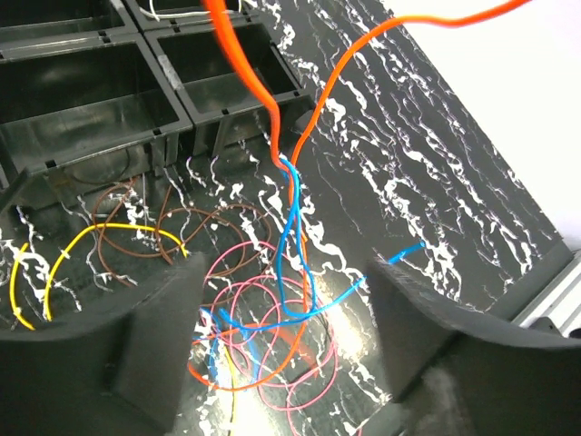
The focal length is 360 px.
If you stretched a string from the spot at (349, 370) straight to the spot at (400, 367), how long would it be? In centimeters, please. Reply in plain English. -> ~29.3 cm
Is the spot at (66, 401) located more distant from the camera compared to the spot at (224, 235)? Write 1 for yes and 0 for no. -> 0
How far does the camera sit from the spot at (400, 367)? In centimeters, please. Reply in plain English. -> Approximately 11.0 cm.
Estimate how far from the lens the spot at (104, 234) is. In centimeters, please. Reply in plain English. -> I'd estimate 34.8 cm.
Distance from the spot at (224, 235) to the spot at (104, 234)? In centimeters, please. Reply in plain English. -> It comes to 11.9 cm.
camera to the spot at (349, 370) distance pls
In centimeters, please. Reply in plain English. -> 37.8 cm, roughly.
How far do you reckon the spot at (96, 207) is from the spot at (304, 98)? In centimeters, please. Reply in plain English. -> Around 25.2 cm.
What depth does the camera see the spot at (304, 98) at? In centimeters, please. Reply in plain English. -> That's 40.6 cm.
